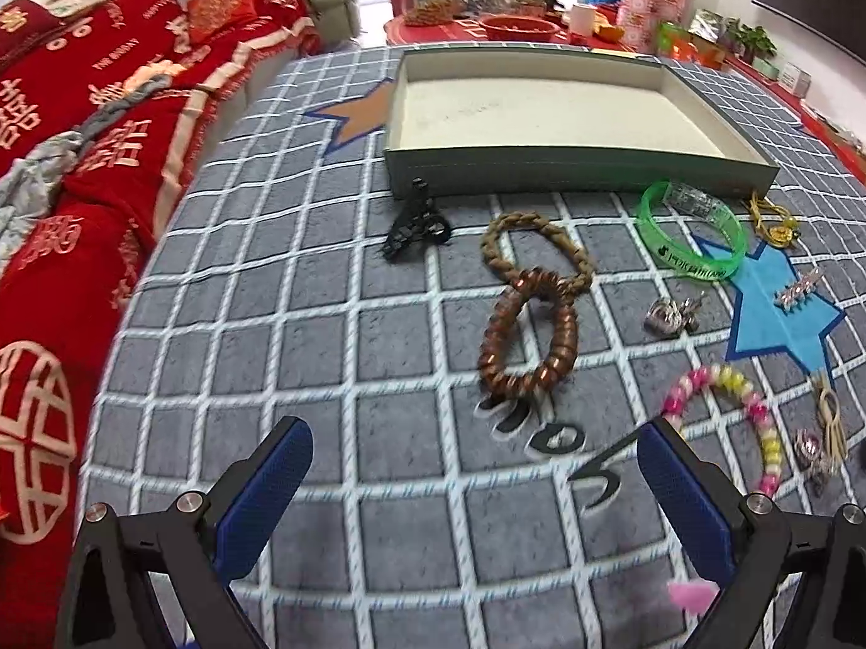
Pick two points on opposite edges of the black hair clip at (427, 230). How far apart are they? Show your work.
True size ~ 3.0 cm
Edges: (397, 216), (448, 240)
Size in pixels = sqrt((448 - 397)**2 + (240 - 216)**2) = 56 px
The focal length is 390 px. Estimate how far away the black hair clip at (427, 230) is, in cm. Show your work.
Depth = focal length * true size / size in pixels = 390 * 3.0 / 56 = 20.9 cm
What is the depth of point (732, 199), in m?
0.24
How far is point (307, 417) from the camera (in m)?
0.15
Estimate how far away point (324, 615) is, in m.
0.10
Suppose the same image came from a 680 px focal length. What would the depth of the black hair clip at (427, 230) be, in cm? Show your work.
Depth = focal length * true size / size in pixels = 680 * 3.0 / 56 = 36.4 cm
